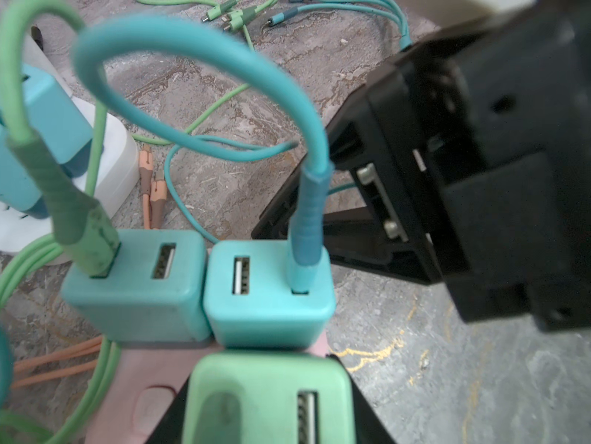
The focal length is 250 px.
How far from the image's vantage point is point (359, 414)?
67 millimetres

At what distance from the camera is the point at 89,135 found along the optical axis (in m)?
0.126

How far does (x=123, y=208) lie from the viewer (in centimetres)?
16.0

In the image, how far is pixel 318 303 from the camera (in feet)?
0.233

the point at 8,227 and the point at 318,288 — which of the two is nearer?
the point at 318,288

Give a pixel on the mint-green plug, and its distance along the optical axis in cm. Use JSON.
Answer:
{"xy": [255, 384], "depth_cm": 6.1}

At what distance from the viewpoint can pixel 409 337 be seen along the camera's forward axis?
15.7cm

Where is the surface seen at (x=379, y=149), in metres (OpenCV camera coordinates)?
(0.024, -0.020, 0.076)

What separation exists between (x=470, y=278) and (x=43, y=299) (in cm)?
20.9

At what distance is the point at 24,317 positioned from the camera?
0.126 m

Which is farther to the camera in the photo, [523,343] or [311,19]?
[311,19]

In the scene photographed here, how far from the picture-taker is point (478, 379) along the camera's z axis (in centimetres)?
15.5

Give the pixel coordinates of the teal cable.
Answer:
(187, 39)

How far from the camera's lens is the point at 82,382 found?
0.394ft

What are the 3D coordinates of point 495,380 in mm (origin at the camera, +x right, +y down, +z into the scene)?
(113, 85, 156)

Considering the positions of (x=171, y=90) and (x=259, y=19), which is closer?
(x=171, y=90)

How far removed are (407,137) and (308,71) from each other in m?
0.194

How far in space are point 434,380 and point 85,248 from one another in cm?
17.9

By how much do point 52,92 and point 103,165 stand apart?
4.3cm
